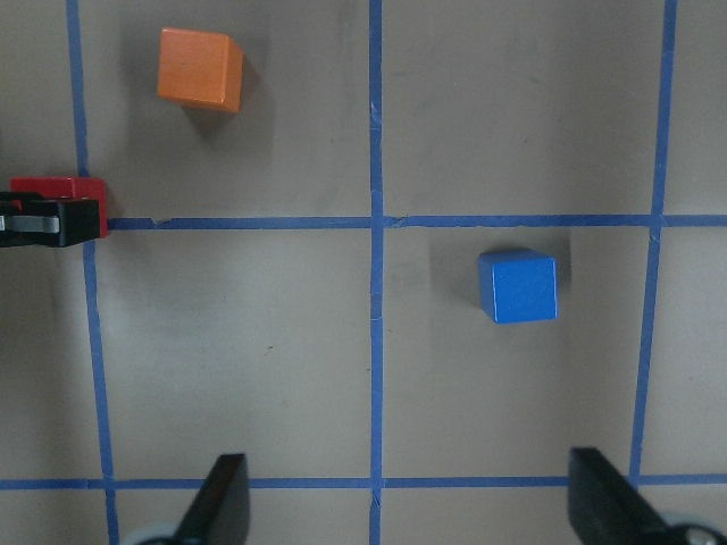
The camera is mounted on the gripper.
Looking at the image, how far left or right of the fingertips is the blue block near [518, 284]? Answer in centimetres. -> 10.4 cm right
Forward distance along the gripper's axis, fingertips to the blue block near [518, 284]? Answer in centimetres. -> 24.7 cm
